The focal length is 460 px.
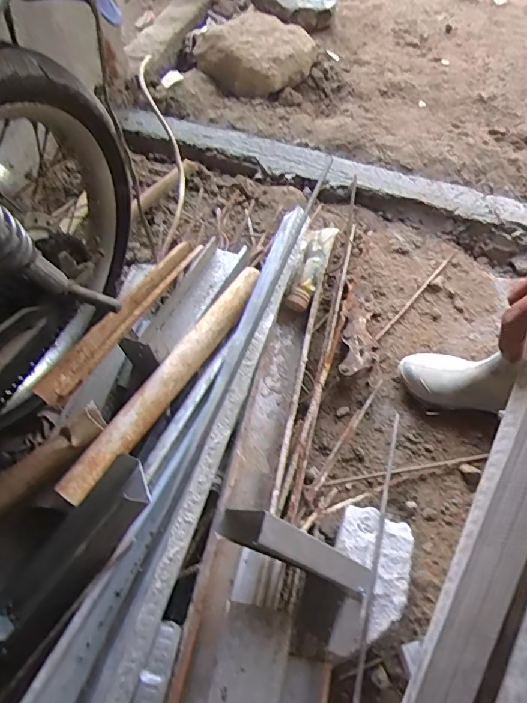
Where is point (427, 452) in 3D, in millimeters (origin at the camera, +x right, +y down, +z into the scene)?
(291, 180, 821)

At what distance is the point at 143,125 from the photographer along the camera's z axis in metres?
1.234

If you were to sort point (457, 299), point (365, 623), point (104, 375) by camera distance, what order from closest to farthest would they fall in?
1. point (365, 623)
2. point (104, 375)
3. point (457, 299)

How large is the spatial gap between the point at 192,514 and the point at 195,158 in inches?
35.74

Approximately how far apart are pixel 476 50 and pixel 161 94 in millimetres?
1050

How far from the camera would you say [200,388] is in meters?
0.698

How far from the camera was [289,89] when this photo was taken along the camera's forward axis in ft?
4.545

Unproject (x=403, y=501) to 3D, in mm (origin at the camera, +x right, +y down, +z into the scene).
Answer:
(234, 250, 772)

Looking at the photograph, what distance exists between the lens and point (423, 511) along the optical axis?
76.3 cm

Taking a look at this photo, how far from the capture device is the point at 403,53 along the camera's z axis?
1.535 meters

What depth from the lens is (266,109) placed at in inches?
53.67

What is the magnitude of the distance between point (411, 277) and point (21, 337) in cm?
79.3

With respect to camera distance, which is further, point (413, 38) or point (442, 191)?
point (413, 38)

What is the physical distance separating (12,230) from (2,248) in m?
0.023

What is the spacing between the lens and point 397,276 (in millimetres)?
1032

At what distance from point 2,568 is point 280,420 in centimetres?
44.0

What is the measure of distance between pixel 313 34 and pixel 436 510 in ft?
4.846

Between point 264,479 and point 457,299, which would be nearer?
point 264,479

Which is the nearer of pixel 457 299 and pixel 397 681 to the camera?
pixel 397 681

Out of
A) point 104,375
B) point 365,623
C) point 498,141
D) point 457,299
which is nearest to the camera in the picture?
point 365,623

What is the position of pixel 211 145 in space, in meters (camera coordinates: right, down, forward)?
(-0.135, -0.535, 1.204)

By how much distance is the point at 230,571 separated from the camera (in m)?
0.604

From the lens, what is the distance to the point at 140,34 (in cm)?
147.1
